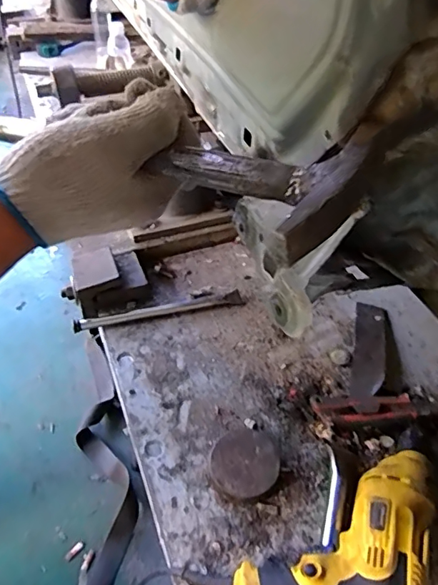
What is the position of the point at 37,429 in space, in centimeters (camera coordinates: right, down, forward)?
(-43.4, 32.6, 119.8)

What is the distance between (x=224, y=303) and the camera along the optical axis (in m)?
0.785

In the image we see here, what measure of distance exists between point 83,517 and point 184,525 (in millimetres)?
610

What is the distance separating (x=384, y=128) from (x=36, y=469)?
3.659 feet

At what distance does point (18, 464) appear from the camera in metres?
1.137

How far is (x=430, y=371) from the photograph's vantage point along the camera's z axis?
2.340 ft

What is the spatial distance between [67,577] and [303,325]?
3.190 feet

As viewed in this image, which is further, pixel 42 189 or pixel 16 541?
pixel 16 541

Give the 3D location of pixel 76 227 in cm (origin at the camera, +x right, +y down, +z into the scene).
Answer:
(-8.9, -4.1, 30.7)

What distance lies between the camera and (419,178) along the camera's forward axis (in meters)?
0.291

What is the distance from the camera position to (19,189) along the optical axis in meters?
0.286

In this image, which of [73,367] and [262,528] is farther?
[73,367]

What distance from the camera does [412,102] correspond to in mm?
254

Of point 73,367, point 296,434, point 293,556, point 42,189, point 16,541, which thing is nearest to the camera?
point 42,189

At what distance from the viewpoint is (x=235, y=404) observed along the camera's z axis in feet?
2.190

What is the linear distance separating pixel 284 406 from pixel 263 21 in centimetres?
48.5

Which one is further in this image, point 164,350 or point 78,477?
point 78,477

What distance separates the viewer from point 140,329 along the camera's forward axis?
29.81 inches

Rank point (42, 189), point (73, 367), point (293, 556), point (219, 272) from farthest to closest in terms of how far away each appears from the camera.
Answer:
point (73, 367), point (219, 272), point (293, 556), point (42, 189)

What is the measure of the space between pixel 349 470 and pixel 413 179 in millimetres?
408

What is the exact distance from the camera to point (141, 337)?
2.447ft

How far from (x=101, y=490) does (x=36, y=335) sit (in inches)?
19.66

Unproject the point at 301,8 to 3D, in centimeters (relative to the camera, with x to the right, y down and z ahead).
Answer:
(4.5, -15.4, 26.1)
